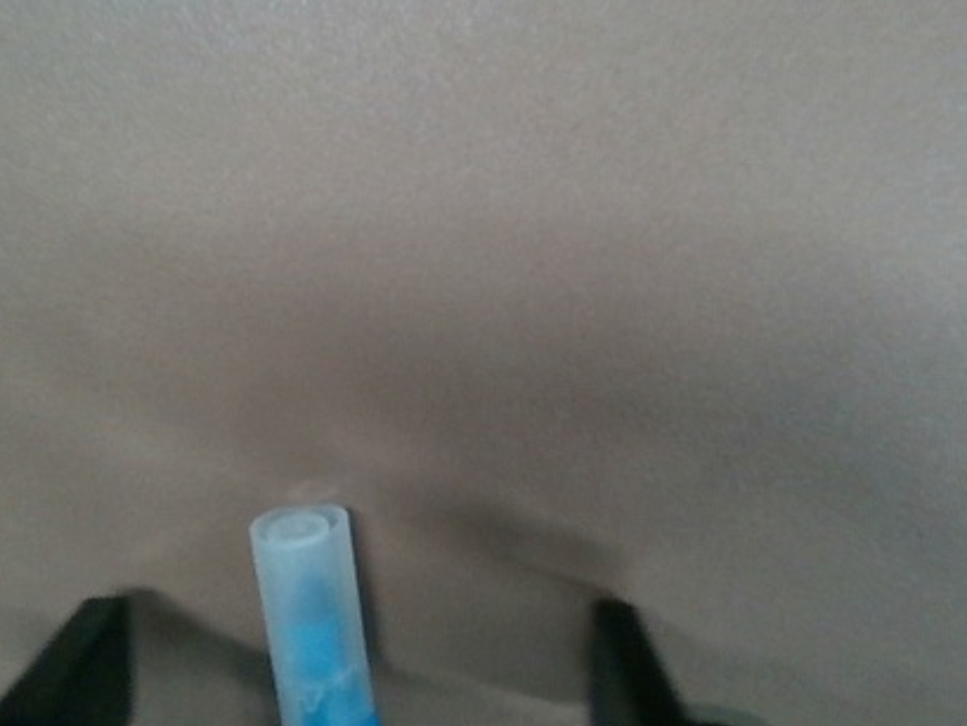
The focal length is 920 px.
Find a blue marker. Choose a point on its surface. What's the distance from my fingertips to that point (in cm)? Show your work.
Where the fingertips would meet: at (368, 637), depth: about 16.4 cm
Blue marker: at (306, 554), depth: about 14.5 cm
Ahead = object depth - fingertip depth = 14.5 - 16.4 = -1.9 cm
Right of the fingertips: about -0.9 cm
Down from the fingertips: about -2.0 cm
Straight-line distance = sqrt(ahead^2 + right^2 + down^2) = sqrt((-1.9)^2 + (-0.9)^2 + (-2.0)^2) = 2.9 cm
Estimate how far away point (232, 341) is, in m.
0.143
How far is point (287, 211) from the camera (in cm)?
13.9
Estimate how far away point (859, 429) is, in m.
0.141
